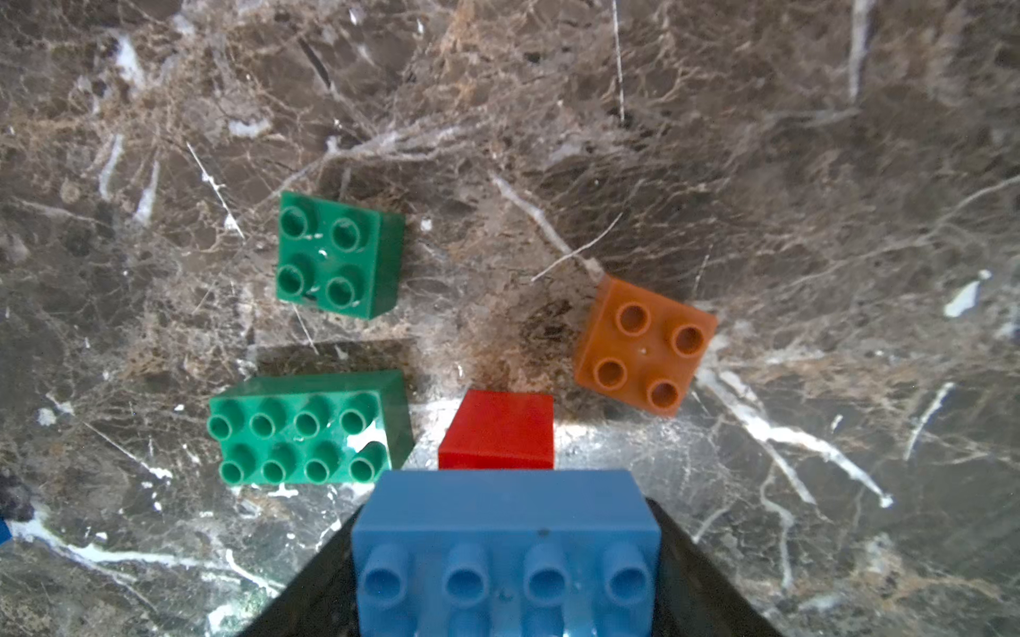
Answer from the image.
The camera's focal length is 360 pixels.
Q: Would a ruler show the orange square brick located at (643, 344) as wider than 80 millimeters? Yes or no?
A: No
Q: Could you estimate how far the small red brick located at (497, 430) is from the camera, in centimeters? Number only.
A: 11.0
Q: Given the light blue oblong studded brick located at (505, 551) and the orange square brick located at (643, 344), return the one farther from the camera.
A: orange square brick
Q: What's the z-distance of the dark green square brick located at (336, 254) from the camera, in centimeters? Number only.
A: 10.9
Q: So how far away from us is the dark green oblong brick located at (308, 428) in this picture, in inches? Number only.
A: 4.7
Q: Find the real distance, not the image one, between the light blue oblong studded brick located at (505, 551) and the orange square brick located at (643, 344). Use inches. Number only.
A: 2.5
